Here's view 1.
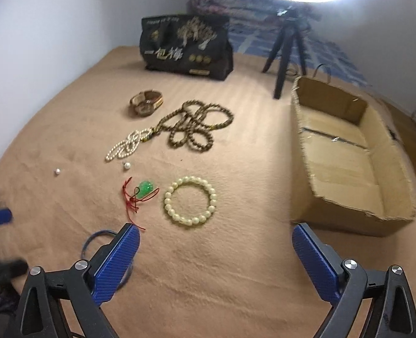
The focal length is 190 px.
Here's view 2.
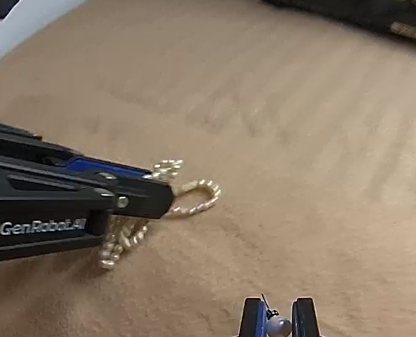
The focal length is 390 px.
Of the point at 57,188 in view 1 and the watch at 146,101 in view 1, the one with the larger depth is the watch at 146,101 in view 1.
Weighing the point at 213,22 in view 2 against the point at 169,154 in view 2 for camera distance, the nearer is the point at 169,154 in view 2.
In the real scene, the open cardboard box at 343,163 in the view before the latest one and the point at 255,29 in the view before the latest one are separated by 1017 millimeters, point to point.
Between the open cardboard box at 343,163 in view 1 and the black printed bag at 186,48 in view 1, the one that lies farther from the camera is the black printed bag.
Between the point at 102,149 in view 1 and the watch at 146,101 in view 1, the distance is 112 millimeters.
